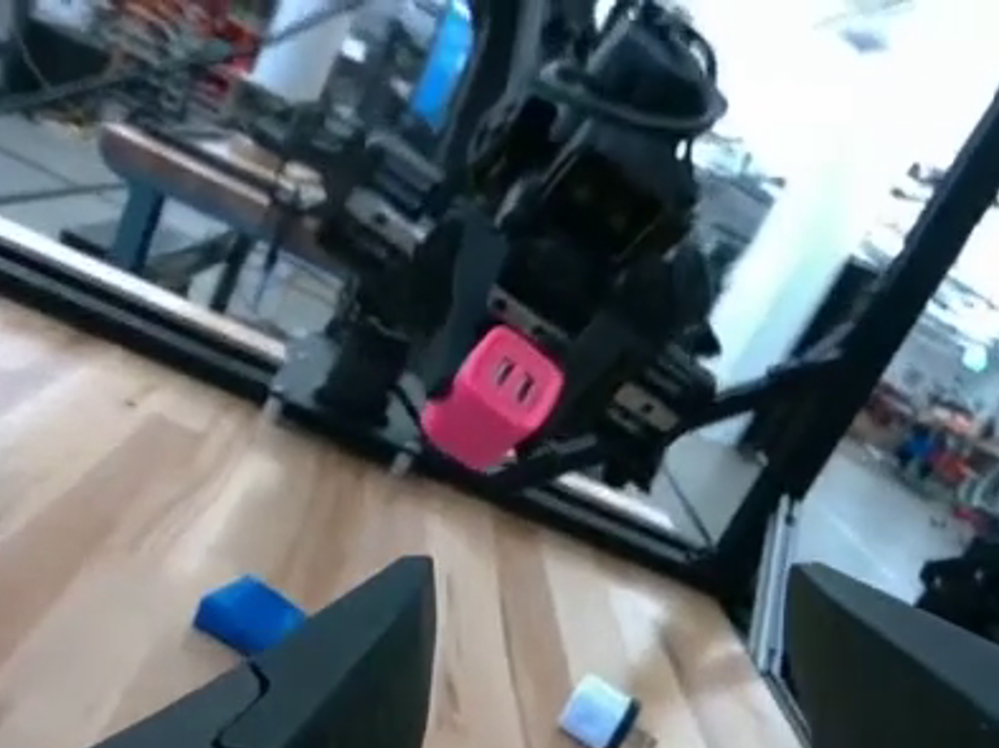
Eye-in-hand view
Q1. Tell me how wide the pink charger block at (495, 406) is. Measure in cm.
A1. Just about 3.1 centimeters.

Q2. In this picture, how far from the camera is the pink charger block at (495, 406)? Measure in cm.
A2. 27.8 centimeters from the camera.

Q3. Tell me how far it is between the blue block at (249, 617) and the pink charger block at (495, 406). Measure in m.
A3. Estimated: 0.172 meters.

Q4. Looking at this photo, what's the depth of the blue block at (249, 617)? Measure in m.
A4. 0.370 meters from the camera.

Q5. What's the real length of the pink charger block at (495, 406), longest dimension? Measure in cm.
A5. Best guess, 5.0 centimeters.

